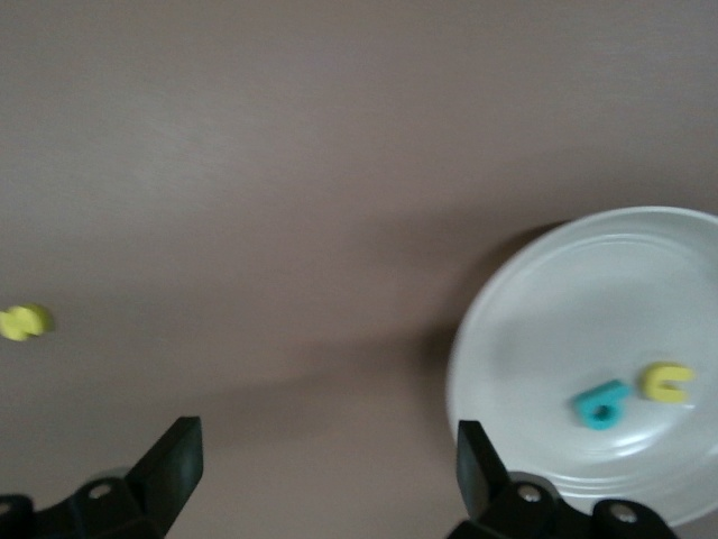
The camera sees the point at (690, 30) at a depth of 0.225 m.
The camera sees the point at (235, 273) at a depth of 0.261 m.
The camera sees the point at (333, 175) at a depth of 0.247 m.
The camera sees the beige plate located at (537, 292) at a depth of 0.251 m.
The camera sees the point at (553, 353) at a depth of 0.260 m.
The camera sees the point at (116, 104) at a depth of 0.244 m.
